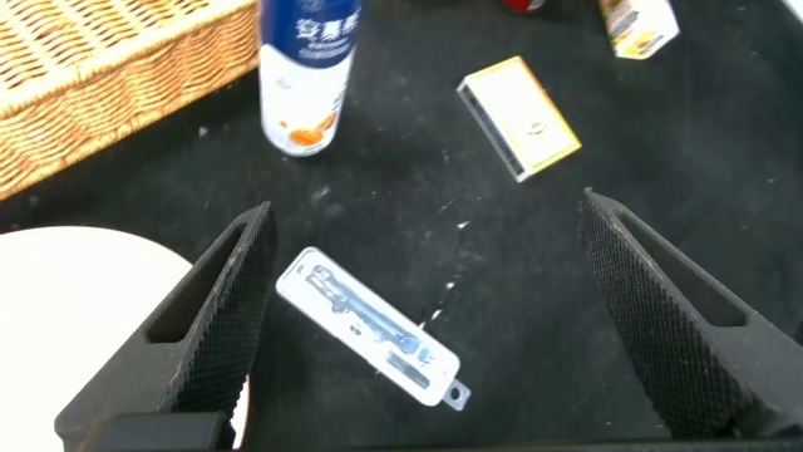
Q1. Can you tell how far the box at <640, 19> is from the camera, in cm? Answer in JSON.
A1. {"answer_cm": 38.3}

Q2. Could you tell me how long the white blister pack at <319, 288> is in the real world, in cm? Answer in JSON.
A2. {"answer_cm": 14.5}

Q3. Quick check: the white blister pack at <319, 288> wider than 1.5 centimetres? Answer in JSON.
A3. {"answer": true}

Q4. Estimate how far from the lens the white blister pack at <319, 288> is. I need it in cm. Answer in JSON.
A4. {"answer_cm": 25.4}

